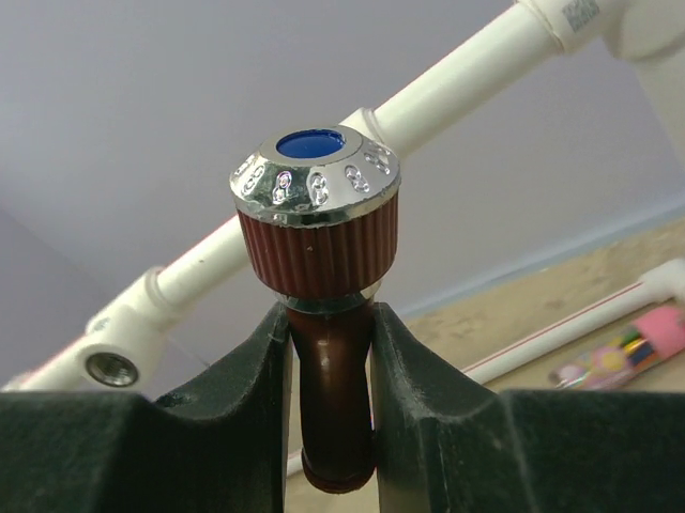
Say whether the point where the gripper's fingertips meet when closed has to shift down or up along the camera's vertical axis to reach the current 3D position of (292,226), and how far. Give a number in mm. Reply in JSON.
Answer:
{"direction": "up", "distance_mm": 24}

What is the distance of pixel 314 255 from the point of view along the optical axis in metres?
0.096

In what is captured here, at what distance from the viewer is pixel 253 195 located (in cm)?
9.3

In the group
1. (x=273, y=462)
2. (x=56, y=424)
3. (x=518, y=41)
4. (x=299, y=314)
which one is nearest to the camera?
(x=56, y=424)

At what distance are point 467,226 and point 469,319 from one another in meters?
0.130

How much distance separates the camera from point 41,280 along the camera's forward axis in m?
0.820

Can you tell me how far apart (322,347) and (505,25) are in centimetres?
16.7

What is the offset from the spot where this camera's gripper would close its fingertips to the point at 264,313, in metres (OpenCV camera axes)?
(-0.140, 0.088, 0.704)

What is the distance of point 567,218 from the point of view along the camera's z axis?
0.608 m

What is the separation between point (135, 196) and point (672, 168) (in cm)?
73.6

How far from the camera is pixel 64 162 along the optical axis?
2.337ft

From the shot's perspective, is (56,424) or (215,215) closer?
(56,424)

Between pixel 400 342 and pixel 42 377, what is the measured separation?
292 millimetres

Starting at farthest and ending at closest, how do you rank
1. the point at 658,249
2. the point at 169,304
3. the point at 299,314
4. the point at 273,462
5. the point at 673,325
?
the point at 658,249, the point at 673,325, the point at 169,304, the point at 299,314, the point at 273,462

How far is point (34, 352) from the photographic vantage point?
0.768 m

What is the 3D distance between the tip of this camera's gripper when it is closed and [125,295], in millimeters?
159

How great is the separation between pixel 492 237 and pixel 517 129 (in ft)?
0.528

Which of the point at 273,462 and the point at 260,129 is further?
the point at 260,129

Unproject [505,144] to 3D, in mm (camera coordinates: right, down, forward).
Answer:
(197, -135, 563)

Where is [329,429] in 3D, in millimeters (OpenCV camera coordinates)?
(-3, 44, 118)

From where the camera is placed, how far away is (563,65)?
0.494 meters

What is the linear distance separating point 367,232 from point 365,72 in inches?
19.27

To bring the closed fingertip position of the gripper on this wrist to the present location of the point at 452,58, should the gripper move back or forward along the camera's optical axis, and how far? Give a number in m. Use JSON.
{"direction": "forward", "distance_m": 0.061}

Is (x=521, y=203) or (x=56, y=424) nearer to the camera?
(x=56, y=424)

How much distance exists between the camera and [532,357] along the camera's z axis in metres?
0.535

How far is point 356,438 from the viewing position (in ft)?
0.391

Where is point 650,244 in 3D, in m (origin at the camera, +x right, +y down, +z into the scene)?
(0.357, -0.014, 0.538)
